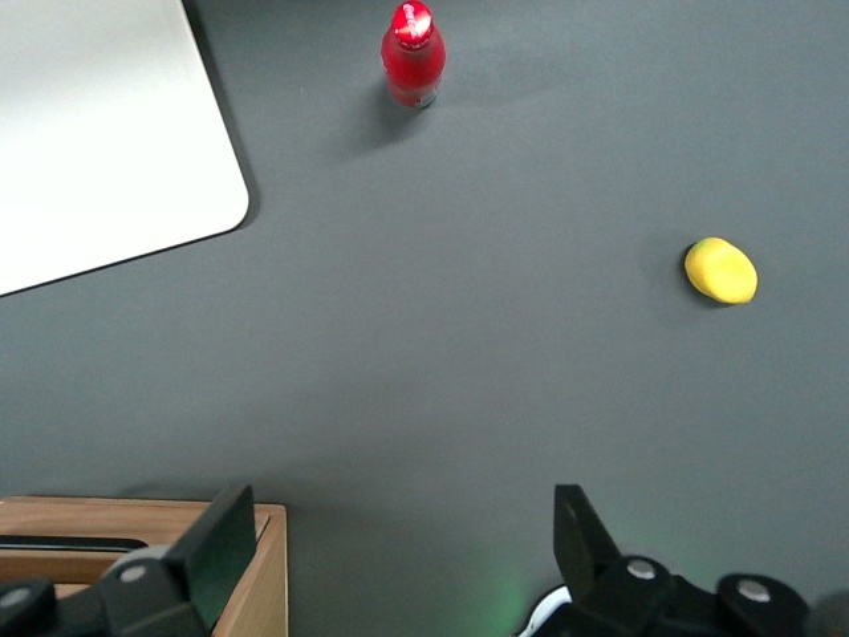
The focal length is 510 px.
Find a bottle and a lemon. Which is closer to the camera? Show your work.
Bottle: at (414, 47), depth ≈ 35.8 cm
Lemon: at (718, 266), depth ≈ 53.8 cm
Comparison: 35.8 < 53.8
Closer to the camera: bottle
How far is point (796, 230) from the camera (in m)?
0.576
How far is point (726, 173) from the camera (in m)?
0.558
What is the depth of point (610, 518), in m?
0.646
